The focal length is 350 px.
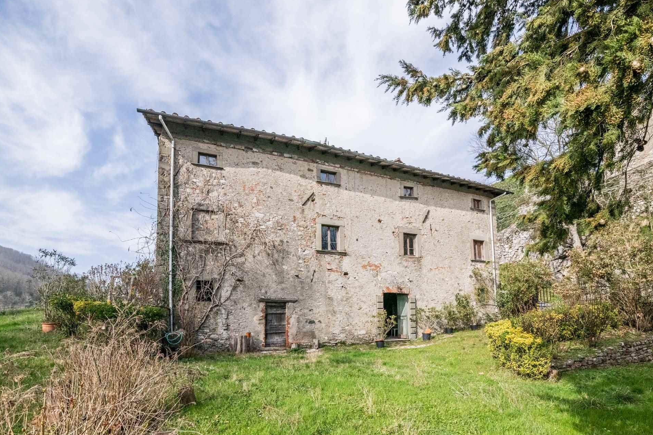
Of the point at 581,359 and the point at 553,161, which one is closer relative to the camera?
the point at 553,161

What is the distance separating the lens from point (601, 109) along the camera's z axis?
2702 millimetres

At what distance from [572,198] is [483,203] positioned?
43.4 ft

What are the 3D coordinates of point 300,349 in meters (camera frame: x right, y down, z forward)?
(-0.81, 4.13, 11.01)

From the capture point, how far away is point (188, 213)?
10283 mm

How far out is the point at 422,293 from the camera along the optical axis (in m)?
13.8

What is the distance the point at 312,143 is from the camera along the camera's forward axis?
39.3ft

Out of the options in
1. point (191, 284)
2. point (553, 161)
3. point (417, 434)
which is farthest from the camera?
point (191, 284)

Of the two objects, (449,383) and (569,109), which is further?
(449,383)

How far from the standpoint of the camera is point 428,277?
14.0 meters

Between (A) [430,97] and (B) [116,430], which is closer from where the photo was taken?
(B) [116,430]

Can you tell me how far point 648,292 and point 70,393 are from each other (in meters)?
13.0

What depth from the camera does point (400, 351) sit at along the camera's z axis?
1067 cm

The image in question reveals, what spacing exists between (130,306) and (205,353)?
106 inches

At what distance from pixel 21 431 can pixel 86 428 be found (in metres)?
1.83

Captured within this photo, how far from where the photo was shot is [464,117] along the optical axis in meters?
4.12

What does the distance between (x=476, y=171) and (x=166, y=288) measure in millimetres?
8646

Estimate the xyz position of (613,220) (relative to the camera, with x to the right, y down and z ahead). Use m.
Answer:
(3.27, 0.03, 4.01)

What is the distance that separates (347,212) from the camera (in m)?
12.8

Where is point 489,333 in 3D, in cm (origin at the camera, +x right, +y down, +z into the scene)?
(401, 286, 866)

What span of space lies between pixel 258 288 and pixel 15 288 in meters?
23.5

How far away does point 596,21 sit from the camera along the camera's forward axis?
314 cm

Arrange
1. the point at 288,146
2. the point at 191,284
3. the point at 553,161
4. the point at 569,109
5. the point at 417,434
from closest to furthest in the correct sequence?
the point at 569,109
the point at 553,161
the point at 417,434
the point at 191,284
the point at 288,146
